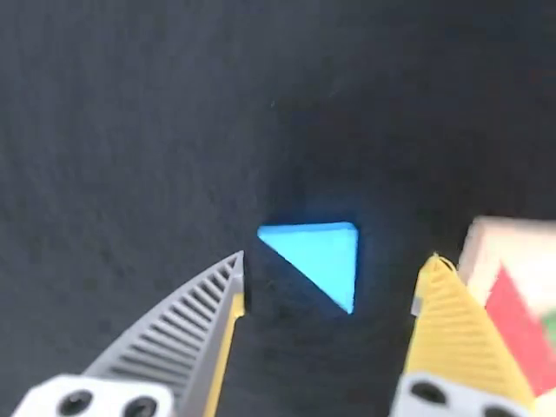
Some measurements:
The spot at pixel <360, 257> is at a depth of 14.1 cm.
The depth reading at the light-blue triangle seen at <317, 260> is 13.3 cm.
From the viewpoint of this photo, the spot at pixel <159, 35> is 11.3 cm away.
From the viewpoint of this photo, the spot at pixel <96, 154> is 12.6 cm away.
